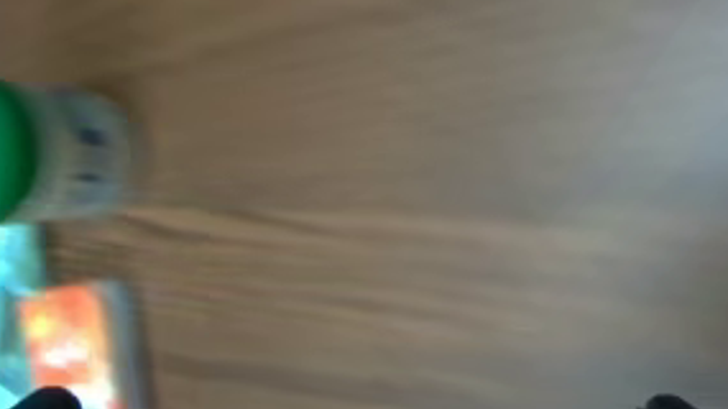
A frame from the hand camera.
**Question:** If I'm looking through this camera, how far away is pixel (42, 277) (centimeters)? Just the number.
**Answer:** 43.7

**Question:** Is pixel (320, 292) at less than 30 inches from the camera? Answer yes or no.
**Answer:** Yes.

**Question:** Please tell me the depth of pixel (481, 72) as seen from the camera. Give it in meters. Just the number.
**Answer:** 0.340

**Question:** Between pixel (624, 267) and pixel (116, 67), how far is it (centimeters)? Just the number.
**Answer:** 27.0

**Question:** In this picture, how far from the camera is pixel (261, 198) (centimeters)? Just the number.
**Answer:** 39.0

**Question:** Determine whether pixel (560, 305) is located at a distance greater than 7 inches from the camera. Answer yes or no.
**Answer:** Yes.

